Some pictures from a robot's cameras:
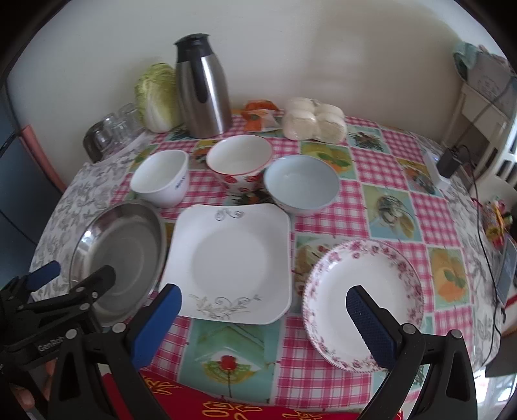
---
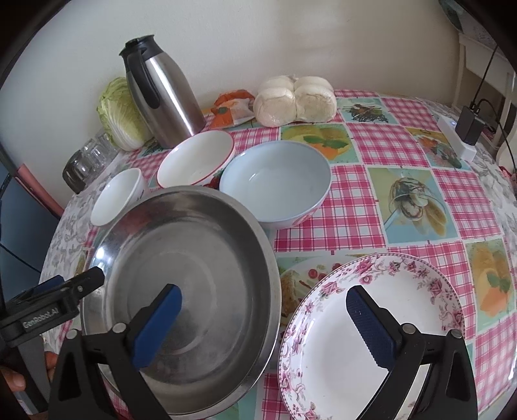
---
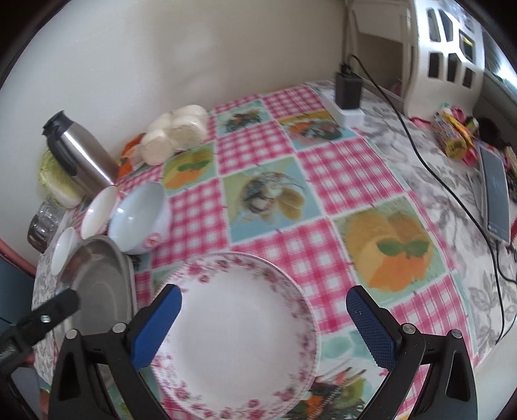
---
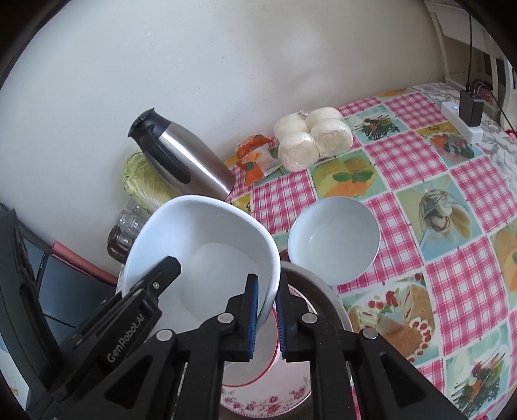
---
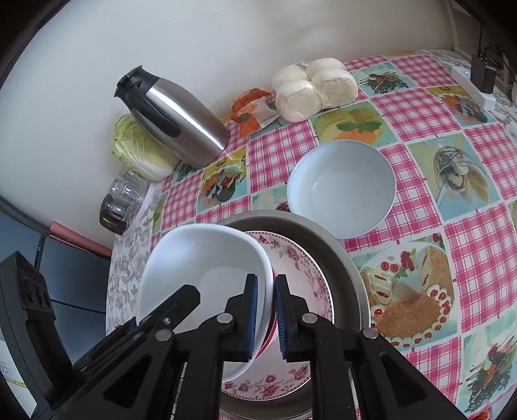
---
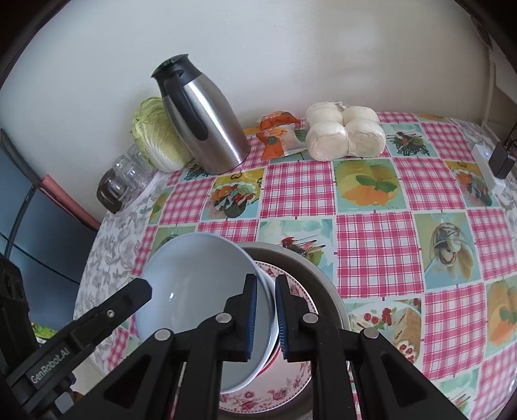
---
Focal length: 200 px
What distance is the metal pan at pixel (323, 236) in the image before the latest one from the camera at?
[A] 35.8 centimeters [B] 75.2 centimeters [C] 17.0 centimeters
[C] 17.0 centimeters
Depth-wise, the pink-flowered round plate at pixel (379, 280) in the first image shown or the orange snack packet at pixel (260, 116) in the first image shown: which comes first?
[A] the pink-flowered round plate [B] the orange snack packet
[A] the pink-flowered round plate
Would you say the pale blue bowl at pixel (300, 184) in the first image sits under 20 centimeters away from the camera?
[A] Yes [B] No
[B] No
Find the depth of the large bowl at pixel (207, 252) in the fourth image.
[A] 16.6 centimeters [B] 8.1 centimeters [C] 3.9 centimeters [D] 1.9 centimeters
[A] 16.6 centimeters
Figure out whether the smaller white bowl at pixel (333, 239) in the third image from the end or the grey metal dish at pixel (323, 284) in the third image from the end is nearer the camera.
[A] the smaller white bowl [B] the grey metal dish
[B] the grey metal dish
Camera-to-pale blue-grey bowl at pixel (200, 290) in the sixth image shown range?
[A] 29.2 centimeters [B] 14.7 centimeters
[B] 14.7 centimeters
